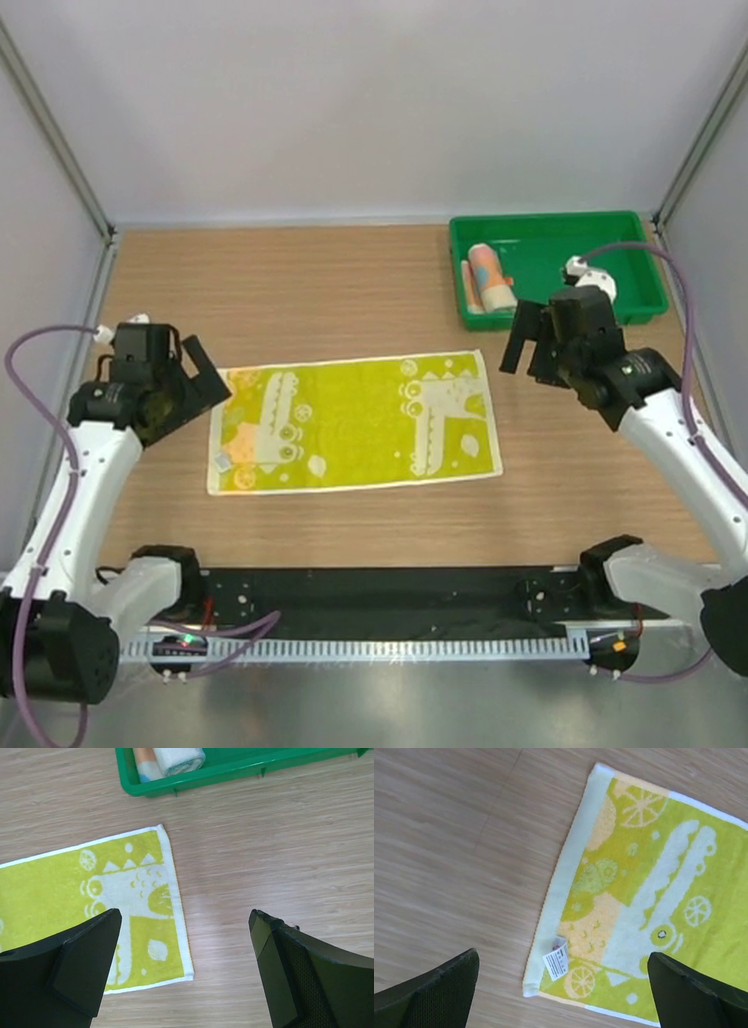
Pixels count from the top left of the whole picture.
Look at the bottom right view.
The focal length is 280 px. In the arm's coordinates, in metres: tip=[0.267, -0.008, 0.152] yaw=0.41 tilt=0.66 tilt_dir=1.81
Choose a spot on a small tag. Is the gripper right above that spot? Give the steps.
Small tag: at (556, 961)
Where the gripper would land: (548, 909)
Gap right in the picture ~ 0.005 m
Gap up in the picture ~ -0.049 m
Picture right, in the arm's axes = (cos(yaw), sin(yaw)) = (cos(0.41), sin(0.41)) = (0.917, 0.399)
Picture up, in the arm's axes = (-sin(yaw), cos(yaw)) = (-0.399, 0.917)
Move = gap right * picture right + gap up * picture up = 0.005 * (0.917, 0.399) + (-0.049) * (-0.399, 0.917) = (0.024, -0.043) m
Target = tip + move = (0.267, -0.008) + (0.024, -0.043) = (0.291, -0.051) m
Length of the move = sqrt(0.024**2 + (-0.043)**2) = 0.049 m
Lined up (within 0.02 m)? 0.049 >= 0.02, so no
